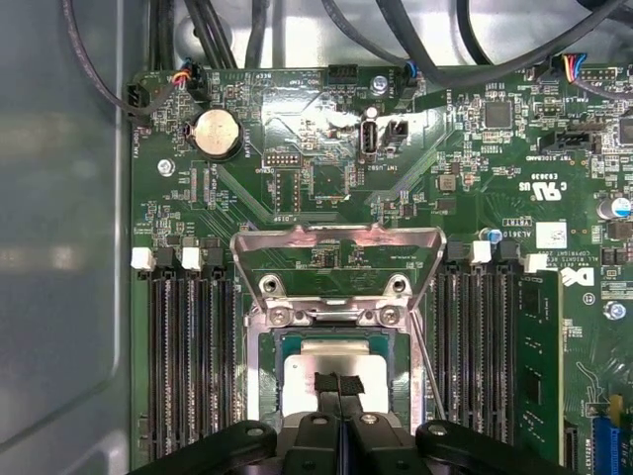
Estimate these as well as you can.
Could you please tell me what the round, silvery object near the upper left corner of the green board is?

It is a coin cell battery sitting in a black holder.

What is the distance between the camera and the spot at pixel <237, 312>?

around 172 mm

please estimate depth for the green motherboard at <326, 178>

around 173 mm

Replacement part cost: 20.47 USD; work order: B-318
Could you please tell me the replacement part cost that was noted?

20.47 USD

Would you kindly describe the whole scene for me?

A green circuit board lies inside a grey metal enclosure, with dark cables running along the top. A processor socket with its metal frame raised sits near the middle, with rows of black memory slots on both sides. A black gripper reaches in from the bottom edge toward the processor.

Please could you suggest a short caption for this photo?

Robot gripper reaching toward an open processor socket

